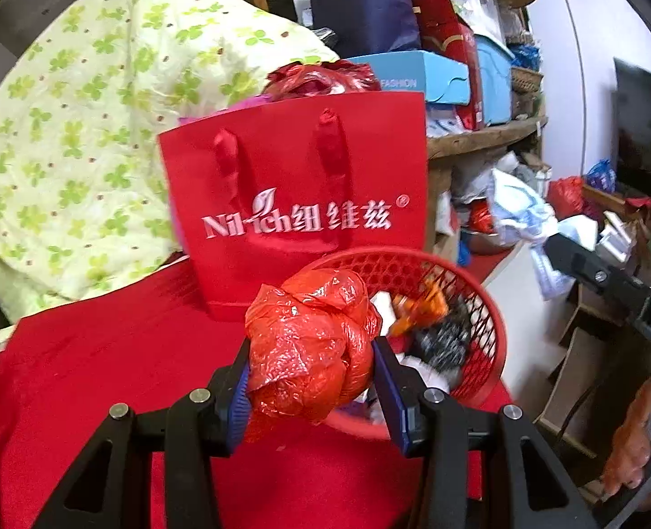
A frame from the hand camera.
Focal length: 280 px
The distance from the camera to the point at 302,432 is 28.2 cm.
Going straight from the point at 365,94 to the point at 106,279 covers 85.2 cm.
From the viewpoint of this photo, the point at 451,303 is 28.4 cm away.
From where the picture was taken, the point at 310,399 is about 8.8 cm away.
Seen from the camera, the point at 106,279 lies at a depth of 65.6 cm.
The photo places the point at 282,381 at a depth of 8.5 cm.
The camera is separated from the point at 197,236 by 37.5 cm.
